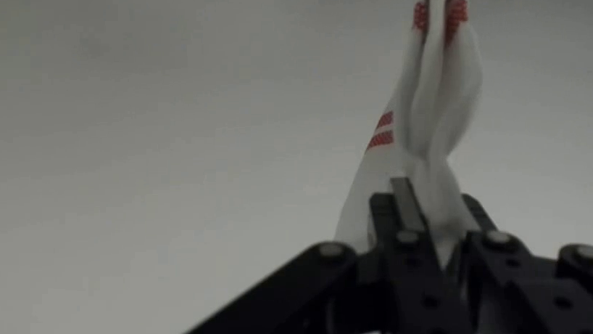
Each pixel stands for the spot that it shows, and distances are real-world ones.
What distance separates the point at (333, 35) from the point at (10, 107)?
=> 56.5 centimetres
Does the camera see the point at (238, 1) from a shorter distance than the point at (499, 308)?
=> no
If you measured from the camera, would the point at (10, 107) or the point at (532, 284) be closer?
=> the point at (532, 284)
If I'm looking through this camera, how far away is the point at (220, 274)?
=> 78.4 centimetres
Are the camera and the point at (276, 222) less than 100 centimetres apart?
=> yes
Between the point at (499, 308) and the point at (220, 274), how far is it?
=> 70.2 centimetres
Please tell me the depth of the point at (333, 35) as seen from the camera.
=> 98.3 centimetres
